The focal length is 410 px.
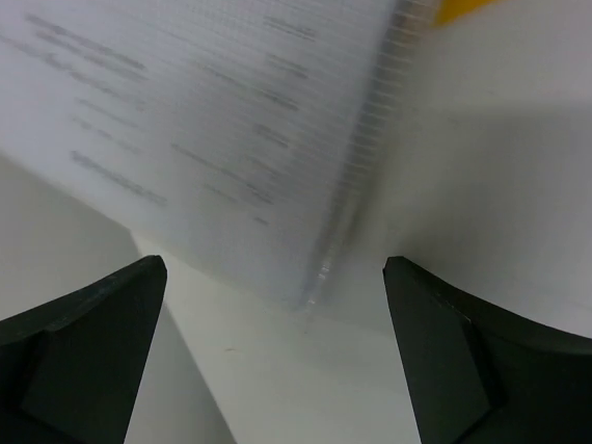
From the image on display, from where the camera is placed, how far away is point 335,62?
118 millimetres

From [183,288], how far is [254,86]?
0.164 meters

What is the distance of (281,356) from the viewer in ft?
0.773

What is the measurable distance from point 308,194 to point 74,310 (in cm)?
8.5

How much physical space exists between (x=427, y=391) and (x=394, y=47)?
9.2 centimetres

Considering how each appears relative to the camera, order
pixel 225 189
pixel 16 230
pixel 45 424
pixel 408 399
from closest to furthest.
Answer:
pixel 45 424
pixel 225 189
pixel 408 399
pixel 16 230

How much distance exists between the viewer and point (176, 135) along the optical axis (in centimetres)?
16.6

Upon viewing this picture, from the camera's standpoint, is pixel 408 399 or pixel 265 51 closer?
pixel 265 51

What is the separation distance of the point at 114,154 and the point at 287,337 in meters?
0.129

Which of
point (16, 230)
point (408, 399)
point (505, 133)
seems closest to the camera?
point (505, 133)

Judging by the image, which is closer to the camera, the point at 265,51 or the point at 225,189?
the point at 265,51

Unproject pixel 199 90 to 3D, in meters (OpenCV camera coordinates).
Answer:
(-0.036, -0.048, 0.149)

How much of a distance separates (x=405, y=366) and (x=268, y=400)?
6.97 inches

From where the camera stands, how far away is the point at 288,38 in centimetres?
12.1

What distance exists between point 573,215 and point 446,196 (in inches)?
1.34

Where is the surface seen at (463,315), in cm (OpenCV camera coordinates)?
(3.6, 2.0, 8.8)

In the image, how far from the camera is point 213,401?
44.5 cm

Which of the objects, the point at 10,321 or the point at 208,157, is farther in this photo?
the point at 208,157

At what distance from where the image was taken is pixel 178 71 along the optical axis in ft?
0.488

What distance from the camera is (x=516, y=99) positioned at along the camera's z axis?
0.337 ft

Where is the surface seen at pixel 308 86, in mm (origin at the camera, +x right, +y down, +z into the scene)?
(4, -42, 126)

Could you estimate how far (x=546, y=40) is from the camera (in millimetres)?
93

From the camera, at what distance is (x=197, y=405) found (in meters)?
0.433
